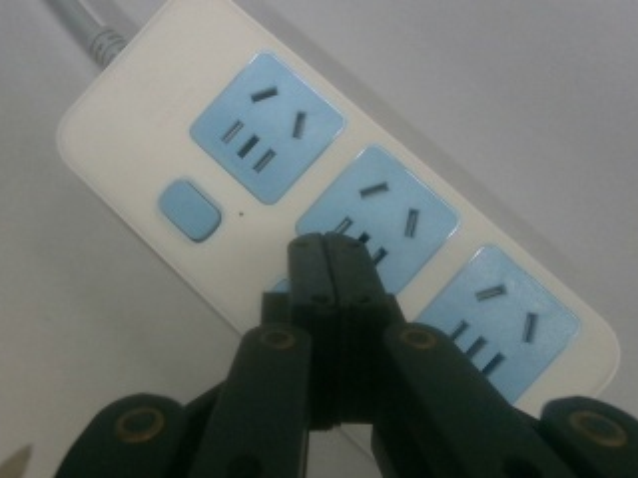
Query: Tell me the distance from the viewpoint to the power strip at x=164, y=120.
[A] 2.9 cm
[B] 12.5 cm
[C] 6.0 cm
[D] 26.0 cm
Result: [B]
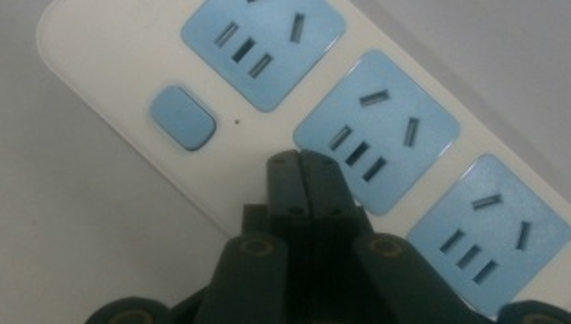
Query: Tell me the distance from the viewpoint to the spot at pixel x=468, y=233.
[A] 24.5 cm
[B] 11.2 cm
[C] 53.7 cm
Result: [B]
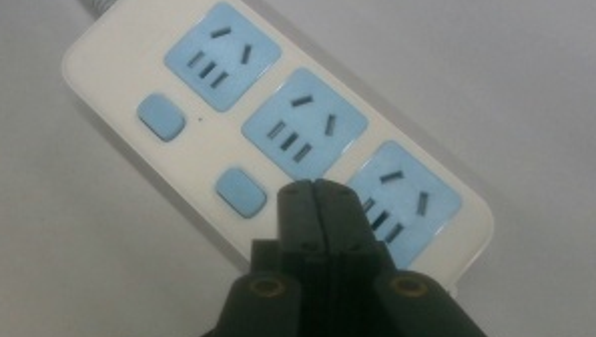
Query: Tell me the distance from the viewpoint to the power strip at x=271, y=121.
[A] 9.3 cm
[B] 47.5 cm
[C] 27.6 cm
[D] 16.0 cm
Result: [D]
